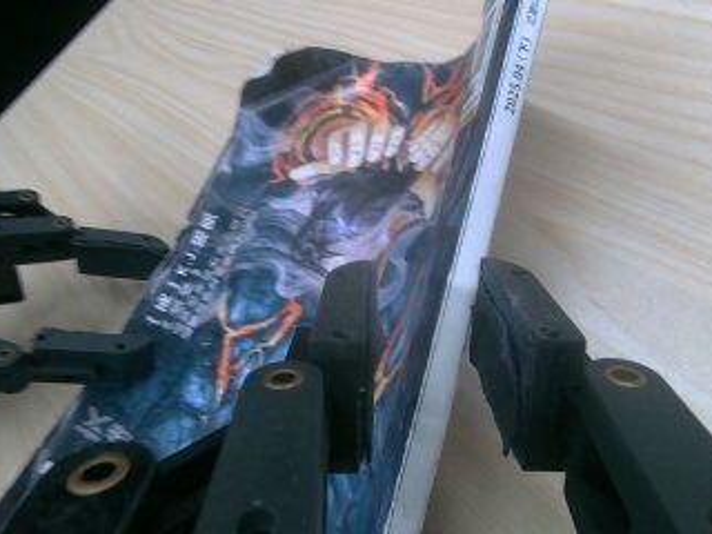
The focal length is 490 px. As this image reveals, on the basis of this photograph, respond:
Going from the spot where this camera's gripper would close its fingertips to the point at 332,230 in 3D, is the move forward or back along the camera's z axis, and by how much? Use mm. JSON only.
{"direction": "forward", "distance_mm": 84}

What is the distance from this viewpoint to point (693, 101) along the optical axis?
165 millimetres

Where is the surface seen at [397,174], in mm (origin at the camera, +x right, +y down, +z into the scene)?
(17, -37, 194)

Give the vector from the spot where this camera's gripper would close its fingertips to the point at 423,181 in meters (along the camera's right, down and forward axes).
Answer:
(0.012, -0.040, 0.074)

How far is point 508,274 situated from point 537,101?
13.4 cm

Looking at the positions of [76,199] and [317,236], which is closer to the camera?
[317,236]

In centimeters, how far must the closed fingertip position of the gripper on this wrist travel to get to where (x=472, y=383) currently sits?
5.8

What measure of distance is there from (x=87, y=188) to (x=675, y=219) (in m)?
0.321

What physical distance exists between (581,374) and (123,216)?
0.274m

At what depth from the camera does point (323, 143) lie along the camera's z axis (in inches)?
8.50

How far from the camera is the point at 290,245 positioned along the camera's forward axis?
0.201 metres

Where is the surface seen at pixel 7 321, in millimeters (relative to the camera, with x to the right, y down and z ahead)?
(-200, 31, 287)

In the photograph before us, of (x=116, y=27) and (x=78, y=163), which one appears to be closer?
(x=78, y=163)

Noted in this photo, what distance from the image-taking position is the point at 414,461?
86 millimetres

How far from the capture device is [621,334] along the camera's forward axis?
14.2cm

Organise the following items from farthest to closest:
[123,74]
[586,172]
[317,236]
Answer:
[123,74]
[317,236]
[586,172]

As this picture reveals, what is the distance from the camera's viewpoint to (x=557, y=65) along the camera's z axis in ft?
0.649

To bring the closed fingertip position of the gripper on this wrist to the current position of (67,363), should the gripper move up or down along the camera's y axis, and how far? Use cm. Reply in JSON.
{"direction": "down", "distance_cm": 2.9}

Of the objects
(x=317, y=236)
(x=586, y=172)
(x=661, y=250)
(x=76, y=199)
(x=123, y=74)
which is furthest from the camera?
(x=123, y=74)

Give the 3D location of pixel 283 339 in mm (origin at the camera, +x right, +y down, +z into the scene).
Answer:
(-27, 27, 184)

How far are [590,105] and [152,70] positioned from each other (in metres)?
0.296

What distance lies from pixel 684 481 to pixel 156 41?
1.346 feet

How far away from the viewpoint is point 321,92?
22.1cm

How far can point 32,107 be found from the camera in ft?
1.327

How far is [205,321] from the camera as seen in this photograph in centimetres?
20.4
